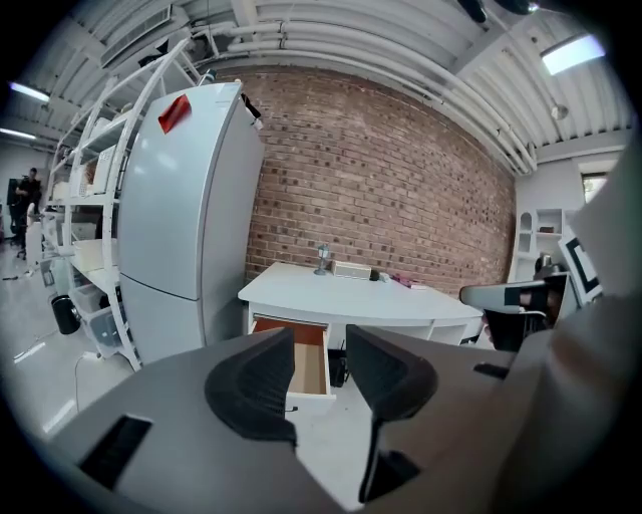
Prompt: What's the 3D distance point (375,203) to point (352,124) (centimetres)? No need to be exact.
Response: A string stretched from point (375,203) to point (352,124) would measure 66 cm.

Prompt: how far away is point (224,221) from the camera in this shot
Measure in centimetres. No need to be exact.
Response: The z-distance from the camera to point (224,221) is 59 cm.

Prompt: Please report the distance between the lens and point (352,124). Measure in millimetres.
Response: Seen from the camera, point (352,124) lies at a depth of 951 mm.

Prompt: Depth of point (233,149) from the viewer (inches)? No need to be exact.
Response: The camera sees point (233,149) at a depth of 20 in.

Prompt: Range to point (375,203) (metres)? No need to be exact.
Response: Along the camera's viewing axis, point (375,203) is 1.05 m out.

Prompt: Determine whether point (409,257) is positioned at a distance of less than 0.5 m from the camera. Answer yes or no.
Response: No

